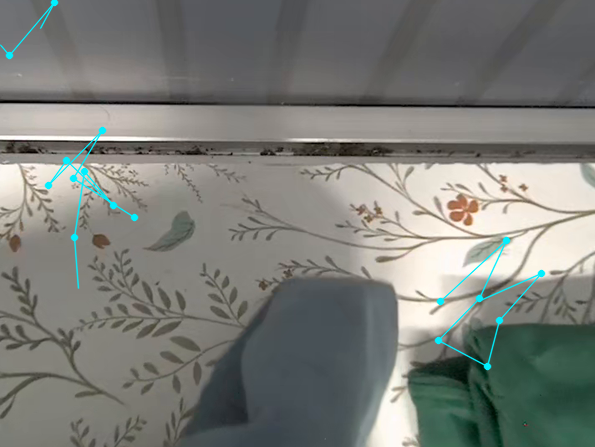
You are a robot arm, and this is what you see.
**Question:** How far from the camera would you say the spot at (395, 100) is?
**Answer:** ~13 inches.

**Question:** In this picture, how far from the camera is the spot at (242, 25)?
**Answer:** ~10 inches.

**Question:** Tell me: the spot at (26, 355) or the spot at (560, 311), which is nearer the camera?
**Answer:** The spot at (26, 355).

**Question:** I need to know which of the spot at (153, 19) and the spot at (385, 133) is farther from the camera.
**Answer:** The spot at (385, 133).

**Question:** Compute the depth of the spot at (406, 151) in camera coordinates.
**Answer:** ~13 inches.

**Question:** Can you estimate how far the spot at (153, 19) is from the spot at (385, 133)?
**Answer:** ~6 inches.

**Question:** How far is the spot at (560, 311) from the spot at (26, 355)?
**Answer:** ~10 inches.

